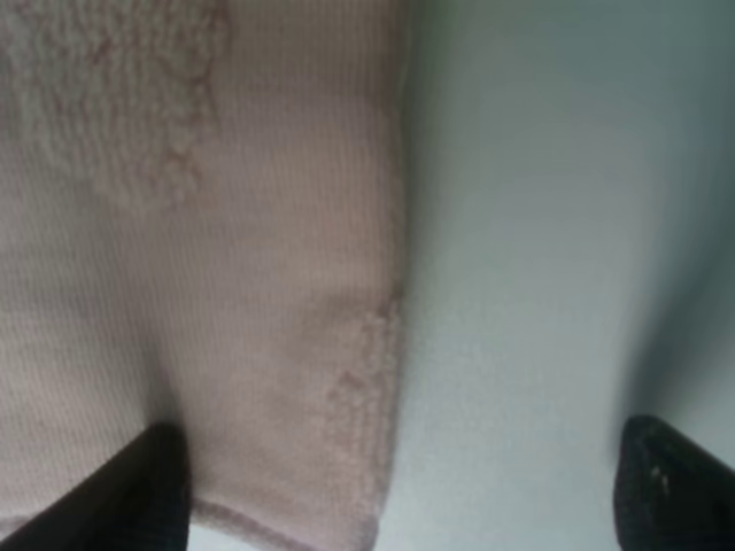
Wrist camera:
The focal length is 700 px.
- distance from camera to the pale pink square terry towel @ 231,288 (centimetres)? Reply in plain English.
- 10.6 centimeters from the camera.
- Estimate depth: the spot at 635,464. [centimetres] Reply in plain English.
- Somewhere near 10.0 centimeters.
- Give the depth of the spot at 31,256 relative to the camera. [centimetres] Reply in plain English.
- Depth: 10.5 centimeters.
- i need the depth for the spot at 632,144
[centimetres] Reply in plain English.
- About 10.0 centimeters from the camera.
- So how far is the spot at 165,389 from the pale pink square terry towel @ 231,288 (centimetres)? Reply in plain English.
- I get 2.2 centimeters.
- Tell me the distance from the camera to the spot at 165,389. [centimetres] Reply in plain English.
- 11.4 centimeters, roughly.
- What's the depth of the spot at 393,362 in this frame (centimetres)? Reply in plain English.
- Depth: 11.2 centimeters.
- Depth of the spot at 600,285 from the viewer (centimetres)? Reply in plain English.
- Close to 10.8 centimeters.
